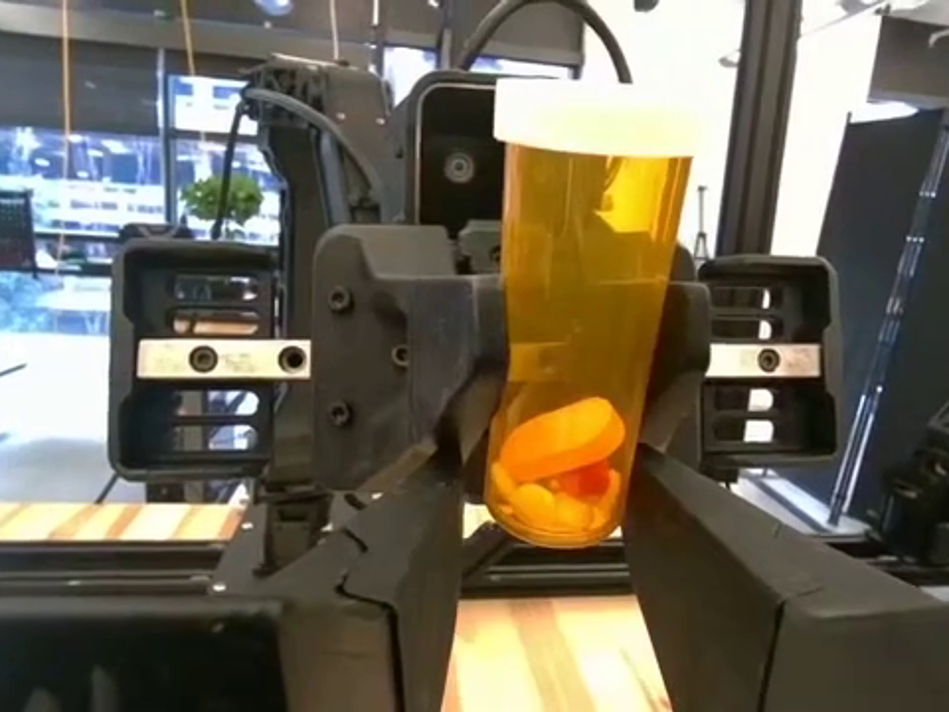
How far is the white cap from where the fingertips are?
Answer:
From the end effector fingertips to the white cap it is 5.9 centimeters.
